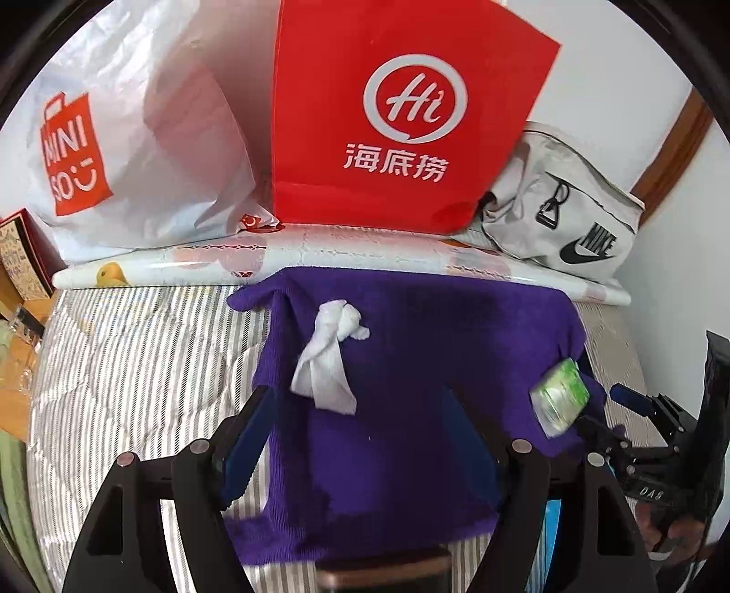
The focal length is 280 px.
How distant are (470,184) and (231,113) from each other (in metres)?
0.240

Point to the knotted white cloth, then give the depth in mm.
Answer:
(326, 365), 203 mm

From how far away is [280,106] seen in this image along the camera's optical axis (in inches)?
6.62

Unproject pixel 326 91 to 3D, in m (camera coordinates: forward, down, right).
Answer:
(0.161, -0.171, -0.026)

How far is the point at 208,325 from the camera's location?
21.4 cm

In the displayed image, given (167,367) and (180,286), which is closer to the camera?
(167,367)

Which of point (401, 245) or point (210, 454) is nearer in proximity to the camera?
point (210, 454)

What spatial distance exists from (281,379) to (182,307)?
12.4 cm

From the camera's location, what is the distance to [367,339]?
233mm

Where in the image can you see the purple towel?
(411, 365)

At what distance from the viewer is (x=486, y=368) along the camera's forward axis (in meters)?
0.244

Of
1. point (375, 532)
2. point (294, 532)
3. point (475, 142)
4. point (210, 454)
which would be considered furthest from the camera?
point (475, 142)

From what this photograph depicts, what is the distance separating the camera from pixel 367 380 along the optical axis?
21.6cm

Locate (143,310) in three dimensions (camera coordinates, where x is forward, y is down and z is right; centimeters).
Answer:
(20.3, -0.6, -20.2)

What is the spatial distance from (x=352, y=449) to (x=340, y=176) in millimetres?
231

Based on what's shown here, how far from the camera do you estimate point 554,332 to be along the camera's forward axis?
27.3 centimetres

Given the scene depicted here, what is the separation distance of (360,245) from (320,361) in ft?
0.353

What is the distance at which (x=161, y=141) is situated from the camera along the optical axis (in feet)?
0.401

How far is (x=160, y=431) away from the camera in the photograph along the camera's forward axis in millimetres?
162
